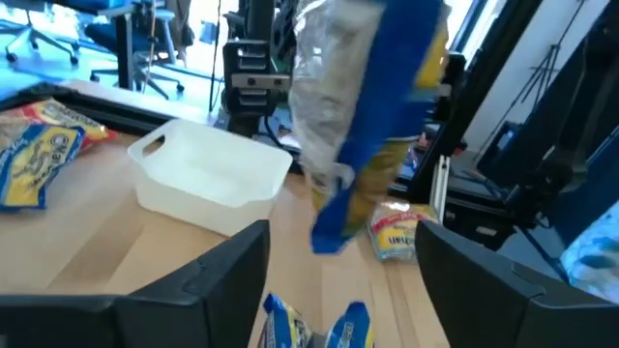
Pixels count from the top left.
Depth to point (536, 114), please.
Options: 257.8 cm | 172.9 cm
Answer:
257.8 cm
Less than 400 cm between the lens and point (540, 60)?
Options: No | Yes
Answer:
Yes
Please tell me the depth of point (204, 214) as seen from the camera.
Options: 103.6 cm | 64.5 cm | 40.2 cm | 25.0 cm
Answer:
40.2 cm
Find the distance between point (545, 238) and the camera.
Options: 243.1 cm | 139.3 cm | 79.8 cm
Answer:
243.1 cm
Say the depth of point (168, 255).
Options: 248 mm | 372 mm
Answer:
372 mm
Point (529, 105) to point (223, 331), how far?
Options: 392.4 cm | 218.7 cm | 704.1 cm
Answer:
392.4 cm
